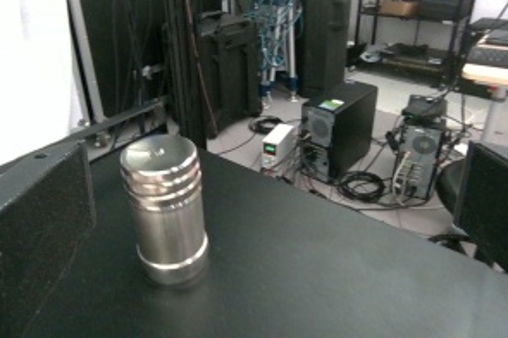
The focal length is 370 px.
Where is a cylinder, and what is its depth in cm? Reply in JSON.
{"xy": [164, 209], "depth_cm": 19.1}
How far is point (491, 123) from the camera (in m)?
1.376
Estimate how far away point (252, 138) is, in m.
2.061
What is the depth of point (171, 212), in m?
0.193
